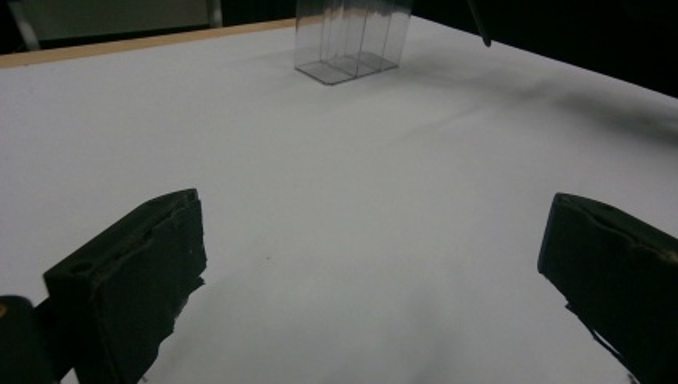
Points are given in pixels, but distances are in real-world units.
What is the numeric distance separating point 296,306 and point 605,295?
122mm

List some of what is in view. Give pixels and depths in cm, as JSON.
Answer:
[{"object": "organizer", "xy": [352, 39], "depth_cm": 35.2}]

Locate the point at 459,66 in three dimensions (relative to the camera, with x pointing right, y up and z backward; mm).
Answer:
(161, 169, -463)

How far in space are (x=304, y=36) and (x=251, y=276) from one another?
283mm

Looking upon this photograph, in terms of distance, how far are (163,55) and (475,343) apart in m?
0.400

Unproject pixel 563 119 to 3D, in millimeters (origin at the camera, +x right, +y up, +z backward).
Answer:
(241, 79, -370)

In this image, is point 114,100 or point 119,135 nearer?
point 119,135

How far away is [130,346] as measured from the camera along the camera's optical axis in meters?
0.062

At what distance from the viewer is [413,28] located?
0.596m

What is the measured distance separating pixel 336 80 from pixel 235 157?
0.555ft

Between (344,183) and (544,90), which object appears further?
(544,90)

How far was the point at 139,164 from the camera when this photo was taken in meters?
0.229

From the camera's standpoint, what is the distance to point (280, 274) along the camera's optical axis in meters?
0.174

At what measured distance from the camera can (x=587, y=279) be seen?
0.074m

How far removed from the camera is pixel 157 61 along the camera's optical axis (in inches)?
14.24

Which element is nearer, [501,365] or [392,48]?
[501,365]

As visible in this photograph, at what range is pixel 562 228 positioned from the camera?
7.9cm

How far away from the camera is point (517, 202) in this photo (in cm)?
24.6
